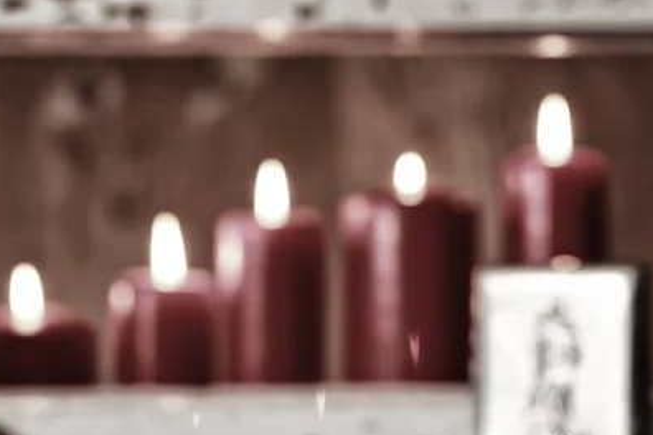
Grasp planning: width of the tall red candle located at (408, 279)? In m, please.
Approximately 0.061 m
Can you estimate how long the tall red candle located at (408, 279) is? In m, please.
Approximately 0.109 m
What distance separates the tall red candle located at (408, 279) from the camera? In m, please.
Approximately 0.896 m
